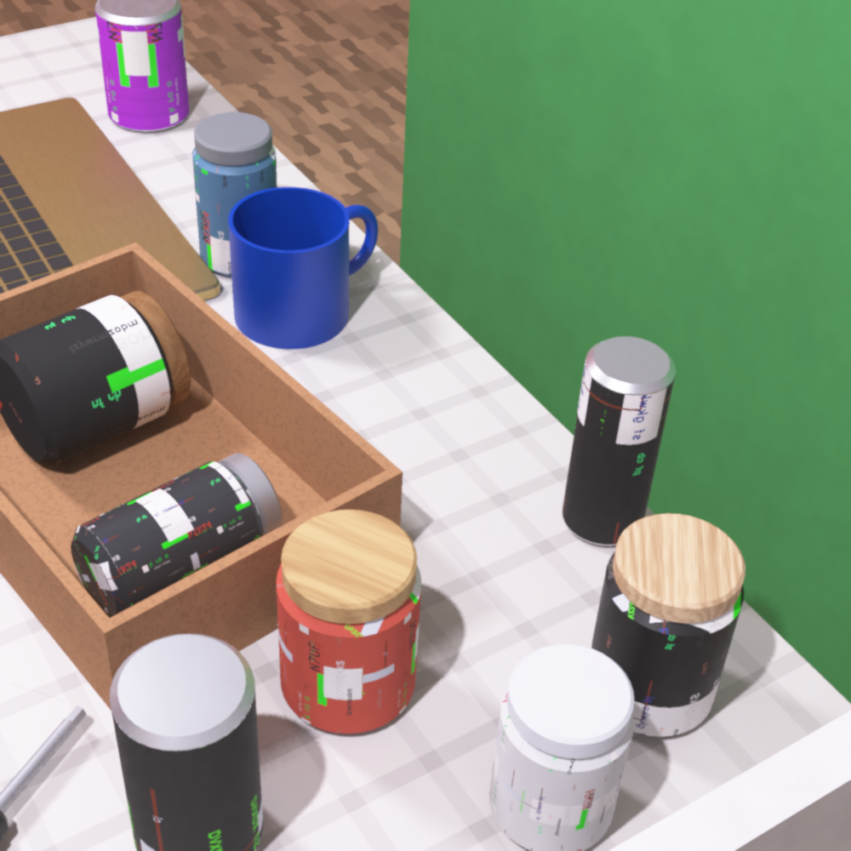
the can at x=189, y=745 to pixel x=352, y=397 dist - 40.5 centimetres
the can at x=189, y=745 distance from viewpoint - 60.3 centimetres
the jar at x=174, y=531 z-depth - 78.2 centimetres
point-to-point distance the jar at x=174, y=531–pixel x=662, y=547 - 27.7 centimetres
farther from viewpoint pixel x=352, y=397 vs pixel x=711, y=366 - pixel x=711, y=366
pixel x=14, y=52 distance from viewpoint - 134.1 centimetres
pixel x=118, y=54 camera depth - 118.4 centimetres
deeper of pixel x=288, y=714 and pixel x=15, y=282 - pixel x=15, y=282
